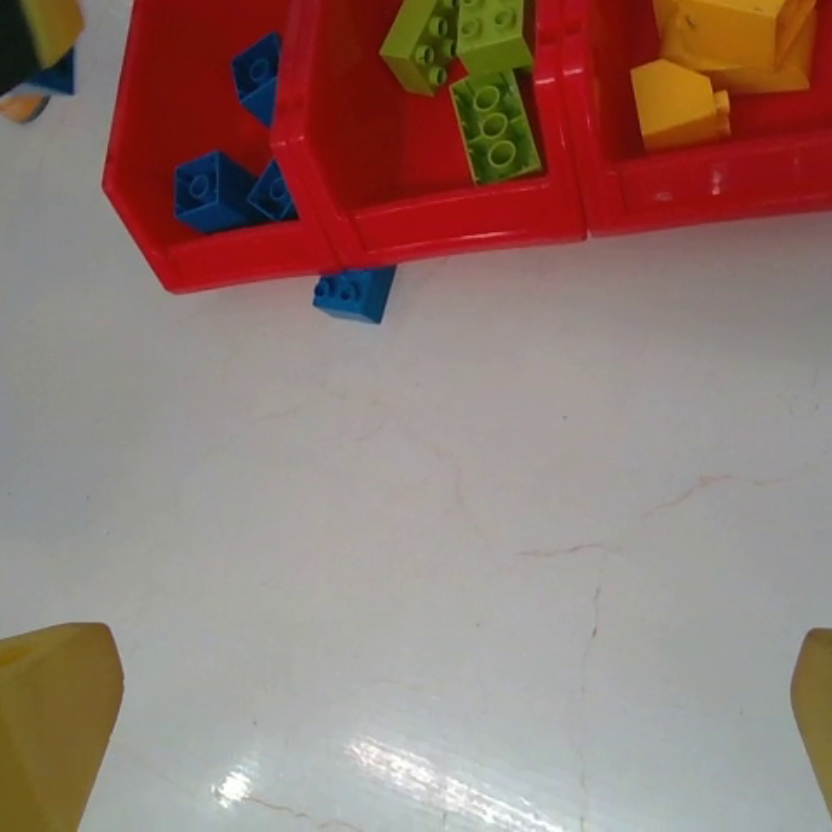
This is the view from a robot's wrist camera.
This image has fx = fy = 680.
For the longest reach from an image edge to the blue brick at pixel (214, 186), should the arm enter from the right or left edge? Answer: Right
Tapping the blue brick at pixel (214, 186) on its left edge sends it which way, toward the centre or away from the centre of the image? Answer: Toward the centre
